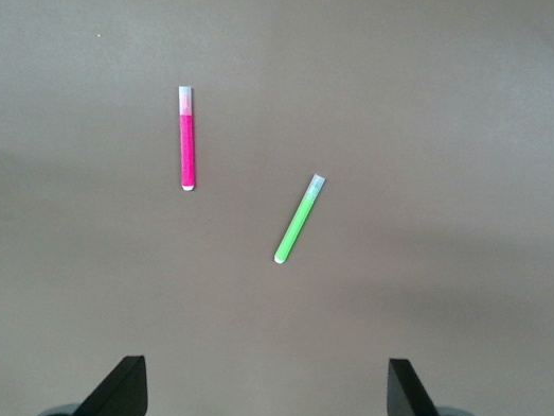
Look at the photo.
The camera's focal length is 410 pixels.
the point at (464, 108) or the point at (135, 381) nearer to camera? The point at (135, 381).
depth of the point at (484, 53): Approx. 0.505 m.
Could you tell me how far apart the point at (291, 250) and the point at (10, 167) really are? Approx. 0.403 m.
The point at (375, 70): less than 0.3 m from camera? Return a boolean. False
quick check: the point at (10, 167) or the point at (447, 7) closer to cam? The point at (447, 7).
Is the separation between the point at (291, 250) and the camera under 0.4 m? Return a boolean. False
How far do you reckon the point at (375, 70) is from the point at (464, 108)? Approx. 0.126 m.
